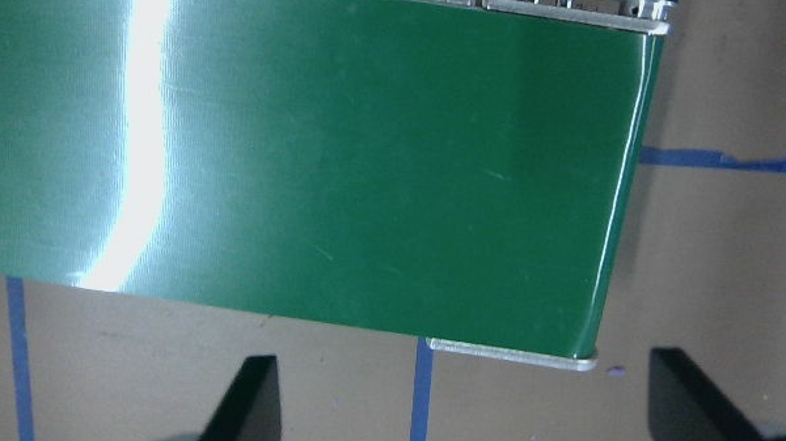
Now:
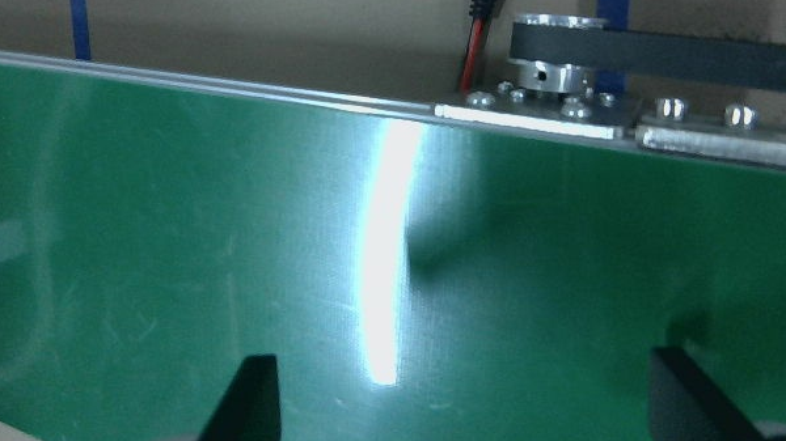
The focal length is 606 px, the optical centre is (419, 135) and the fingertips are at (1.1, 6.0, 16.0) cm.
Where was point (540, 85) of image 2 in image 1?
out of view
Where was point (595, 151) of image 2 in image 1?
[461, 10]
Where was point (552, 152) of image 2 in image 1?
[437, 12]
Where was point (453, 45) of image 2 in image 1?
out of view
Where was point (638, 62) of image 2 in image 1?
out of view
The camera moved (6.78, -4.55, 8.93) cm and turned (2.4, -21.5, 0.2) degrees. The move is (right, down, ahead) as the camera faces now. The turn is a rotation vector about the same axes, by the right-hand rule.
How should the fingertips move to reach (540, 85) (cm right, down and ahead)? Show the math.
Match in image 1: out of view, so can't triangulate
Estimated depth ≈ 17.4 cm
Right of the camera = (x − centre x) × depth ÷ focal length = (540 − 419) × 17.4 ÷ 606 = 3.5 cm
Down from the camera = (y − centre y) × depth ÷ focal length = (85 − 135) × 17.4 ÷ 606 = -1.4 cm
From the fingertips = (right, down, depth) − fingertips = (3.5, -1.4, 17.4) − (1.1, 6.0, 16.0) = (2.4, -7.4, 1.4) cm
Would the fingertips close on that exact spot? no
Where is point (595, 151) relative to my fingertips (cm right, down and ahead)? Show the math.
Match in image 1: (461, 10)
Lens distortion: small
Corrected for the turn = (461, 10) rotated by (-2.4, 21.5, -0.2) degrees = (706, 24)
Parallax in y = 24 − 151 = -127 px
Pixels from centre = 24 − 135 = -111 px
Depth = (focal length × move down − pixels from centre × move ahead) ÷ parallax = (606 × (-4.55) − (-111) × 8.93) ÷ (-127) = (-2757.3 − (-991.23)) ÷ (-127) = -1766.07 ÷ (-127) = 13.9 cm
Right of the camera = (x − centre x) × depth ÷ focal length = (595 − 419) × 13.9 ÷ 606 = 4.0 cm
Down from the camera = (y − centre y) × depth ÷ focal length = (151 − 135) × 13.9 ÷ 606 = 0.4 cm
From the fingertips = (right, down, depth) − fingertips = (4.0, 0.4, 13.9) − (1.1, 6.0, 16.0) = (2.9, -5.6, -2.1) cm
Would the fingertips close on that exact spot? no
